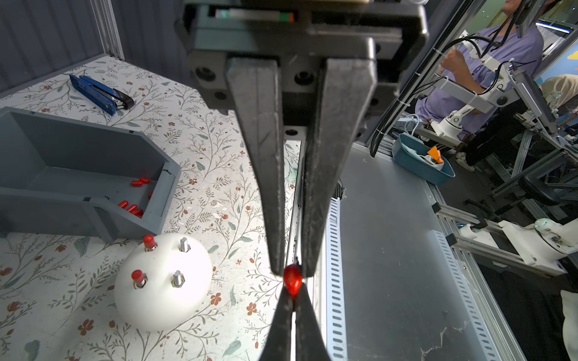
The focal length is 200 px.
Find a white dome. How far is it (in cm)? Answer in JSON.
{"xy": [163, 281], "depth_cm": 24.4}
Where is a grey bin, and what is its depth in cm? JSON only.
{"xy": [77, 165], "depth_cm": 39.9}
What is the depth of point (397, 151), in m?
0.812
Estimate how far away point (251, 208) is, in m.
0.487
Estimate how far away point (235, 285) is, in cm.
37.1
